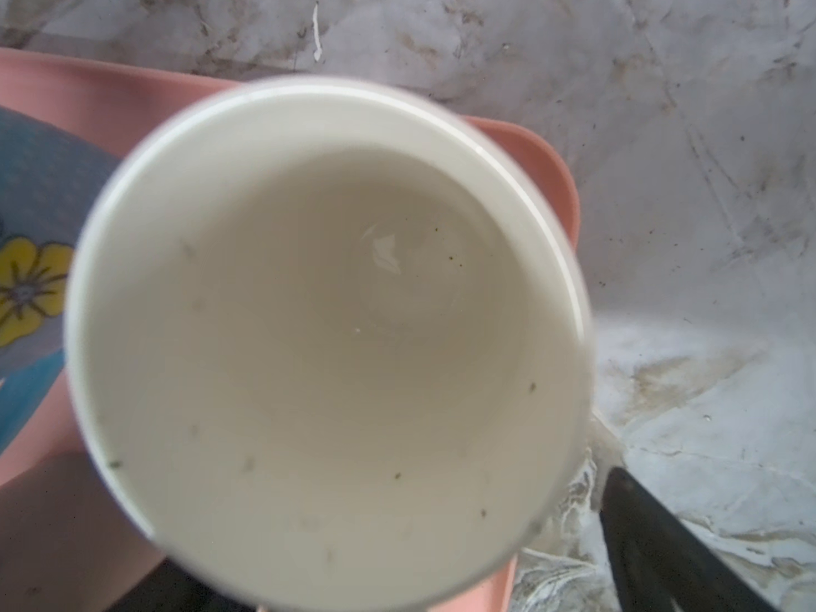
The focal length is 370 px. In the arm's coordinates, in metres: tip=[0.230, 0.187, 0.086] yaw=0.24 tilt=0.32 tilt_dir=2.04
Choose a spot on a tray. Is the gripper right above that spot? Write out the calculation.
Tray: pixel (102, 100)
Where the gripper would land: (449, 369)
Offset right in the picture ≈ -0.138 m
Offset up in the picture ≈ 0.106 m
Picture right, in the arm's axes = (cos(yaw), sin(yaw)) = (cos(0.24), sin(0.24)) = (0.971, 0.238)
Picture up, in the arm's axes = (-sin(yaw), cos(yaw)) = (-0.238, 0.971)
Move = offset right · picture right + offset up · picture up = -0.138 · (0.971, 0.238) + 0.106 · (-0.238, 0.971) = (-0.159, 0.070) m
Target = tip + move = (0.230, 0.187) + (-0.159, 0.070) = (0.071, 0.257) m
Length of the move = √((-0.159)² + 0.070²) = 0.174 m
Lined up (within 0.02 m)? 0.174 ≥ 0.02, so no
